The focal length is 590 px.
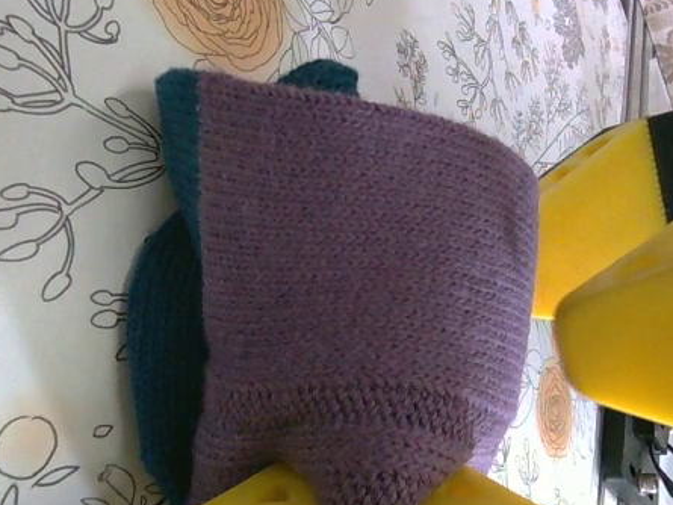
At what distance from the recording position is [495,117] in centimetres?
23.2

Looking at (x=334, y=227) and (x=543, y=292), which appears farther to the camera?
(x=543, y=292)

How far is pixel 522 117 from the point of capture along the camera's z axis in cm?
25.6

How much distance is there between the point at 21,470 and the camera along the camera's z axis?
0.084 metres

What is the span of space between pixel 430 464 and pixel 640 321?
0.034 m

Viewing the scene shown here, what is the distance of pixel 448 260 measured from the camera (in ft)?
0.274

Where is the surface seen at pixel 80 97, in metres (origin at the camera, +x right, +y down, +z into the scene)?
(-0.043, -0.026, 0.100)

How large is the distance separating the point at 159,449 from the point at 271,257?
0.133ft

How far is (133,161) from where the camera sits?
0.106 m

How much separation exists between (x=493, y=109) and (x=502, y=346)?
0.544 feet

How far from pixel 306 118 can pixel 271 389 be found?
3.8 cm

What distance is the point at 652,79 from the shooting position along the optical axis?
503 mm

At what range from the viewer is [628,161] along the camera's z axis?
15.1 cm

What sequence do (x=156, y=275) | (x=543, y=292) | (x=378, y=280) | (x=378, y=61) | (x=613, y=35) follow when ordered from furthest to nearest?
(x=613, y=35), (x=378, y=61), (x=543, y=292), (x=156, y=275), (x=378, y=280)

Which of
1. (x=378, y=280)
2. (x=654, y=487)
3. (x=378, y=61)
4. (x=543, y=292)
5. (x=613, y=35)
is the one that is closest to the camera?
(x=378, y=280)

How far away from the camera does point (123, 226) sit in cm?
10.3

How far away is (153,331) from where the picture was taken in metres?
0.100

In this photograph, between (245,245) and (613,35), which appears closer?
(245,245)

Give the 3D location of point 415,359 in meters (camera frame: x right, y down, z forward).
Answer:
(0.011, 0.015, 0.079)

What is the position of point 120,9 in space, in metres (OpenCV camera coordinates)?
(-0.039, -0.044, 0.109)

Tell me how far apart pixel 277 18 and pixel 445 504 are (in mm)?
114

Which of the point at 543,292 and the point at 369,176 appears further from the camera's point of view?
the point at 543,292

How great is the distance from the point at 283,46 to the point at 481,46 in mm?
118
